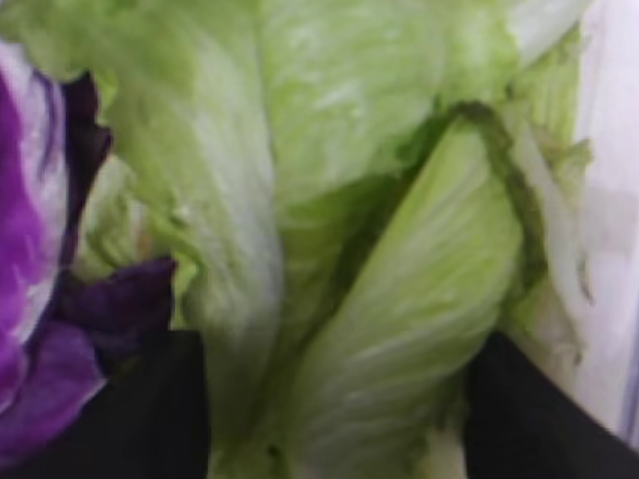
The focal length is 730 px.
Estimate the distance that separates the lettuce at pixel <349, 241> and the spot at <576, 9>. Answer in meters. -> 0.050 m
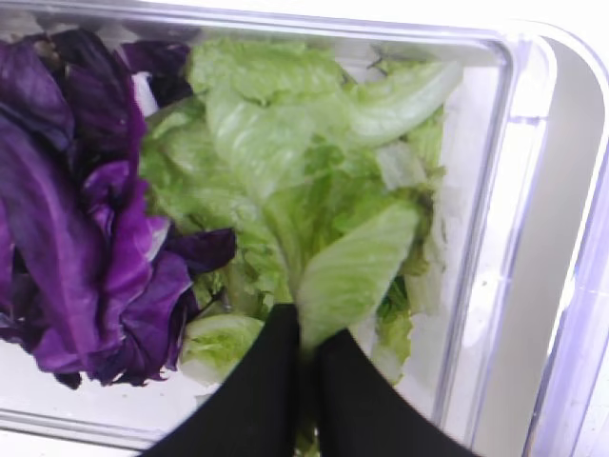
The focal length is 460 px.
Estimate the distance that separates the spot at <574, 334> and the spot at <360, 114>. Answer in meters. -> 0.127 m
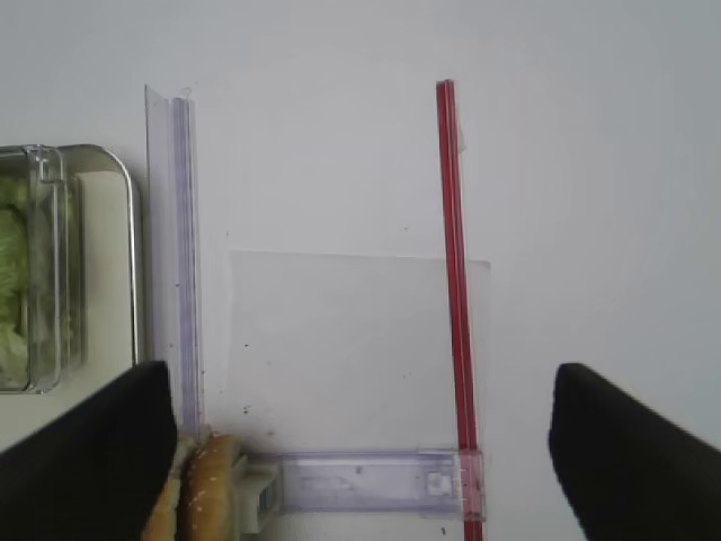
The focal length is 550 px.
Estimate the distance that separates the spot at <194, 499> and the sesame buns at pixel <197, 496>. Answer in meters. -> 0.002 m
